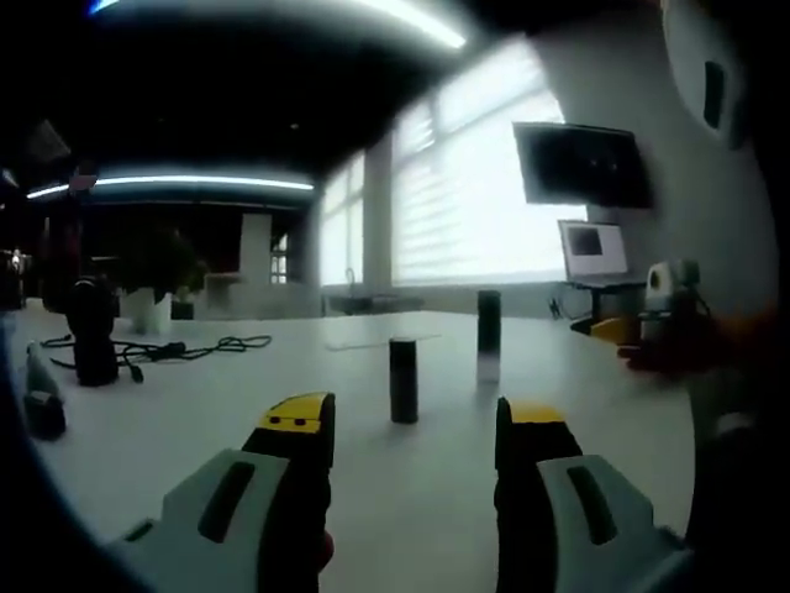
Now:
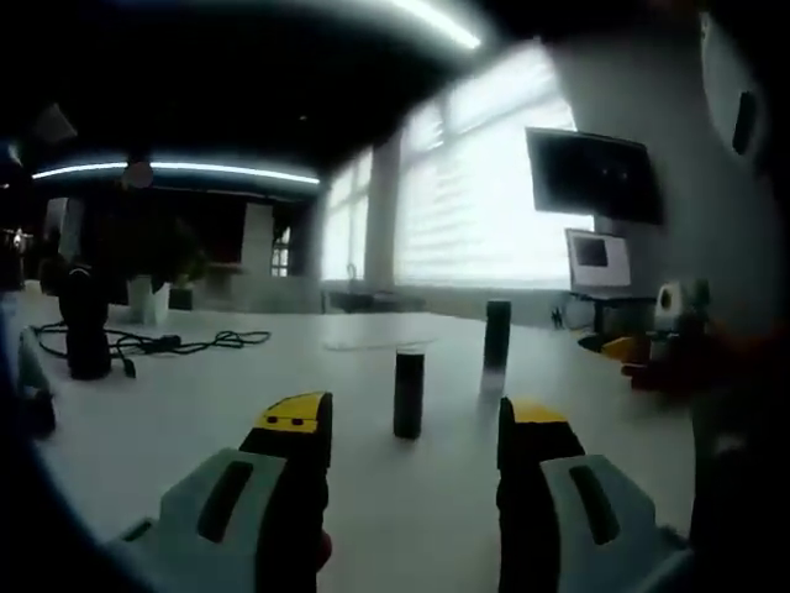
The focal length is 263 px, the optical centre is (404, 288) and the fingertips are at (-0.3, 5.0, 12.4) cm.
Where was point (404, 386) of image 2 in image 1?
[398, 374]
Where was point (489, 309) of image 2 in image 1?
[479, 299]
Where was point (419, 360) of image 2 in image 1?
[411, 347]
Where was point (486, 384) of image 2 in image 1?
[482, 375]
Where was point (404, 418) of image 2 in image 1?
[399, 401]
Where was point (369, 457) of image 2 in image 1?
[369, 447]
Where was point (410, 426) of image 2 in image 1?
[406, 410]
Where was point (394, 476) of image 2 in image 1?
[392, 468]
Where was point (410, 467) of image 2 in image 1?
[408, 459]
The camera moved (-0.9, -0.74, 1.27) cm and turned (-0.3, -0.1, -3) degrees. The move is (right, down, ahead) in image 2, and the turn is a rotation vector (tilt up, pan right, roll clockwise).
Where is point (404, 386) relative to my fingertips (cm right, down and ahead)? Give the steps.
In image 1: (398, 374)
Lens distortion: too large to triangulate
Estimated depth ≈ 21.1 cm
Right of the camera ≈ 0.0 cm
Down from the camera ≈ 8.3 cm
From the fingertips = (right, down, depth) - fingertips = (0.0, 8.3, 21.1) - (-0.3, 5.0, 12.4) = (0.3, 3.3, 8.7) cm
Between the fingers? no
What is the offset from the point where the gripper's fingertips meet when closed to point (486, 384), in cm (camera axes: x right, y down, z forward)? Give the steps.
In image 1: (482, 375)
Lens distortion: small
With the camera's turn undone = (482, 375) rotated by (0.3, 0.1, 3) degrees = (478, 377)
Shift in x = 478 - 486 = -8 px, too small to triangulate
Estimated depth ≈ 31.1 cm
Right of the camera ≈ 10.6 cm
Down from the camera ≈ 12.5 cm
From the fingertips = (right, down, depth) - fingertips = (10.6, 12.5, 31.1) - (-0.3, 5.0, 12.4) = (10.9, 7.5, 18.7) cm
Between the fingers? no
